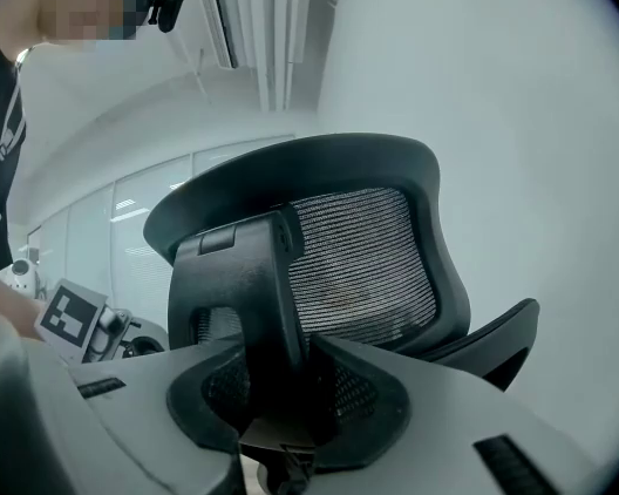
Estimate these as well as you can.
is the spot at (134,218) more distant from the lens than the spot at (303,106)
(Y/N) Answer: N
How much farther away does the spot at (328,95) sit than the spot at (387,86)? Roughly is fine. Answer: 0.6 meters
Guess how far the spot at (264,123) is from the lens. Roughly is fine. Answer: 1.6 meters
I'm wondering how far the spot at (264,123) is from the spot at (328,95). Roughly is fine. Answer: 0.7 meters
